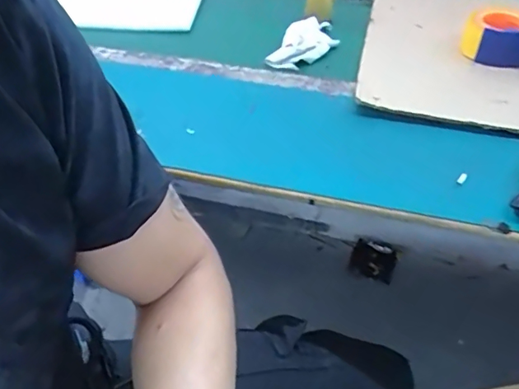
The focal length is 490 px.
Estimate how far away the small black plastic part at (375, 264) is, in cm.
143.8
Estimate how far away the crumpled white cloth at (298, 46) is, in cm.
79.4
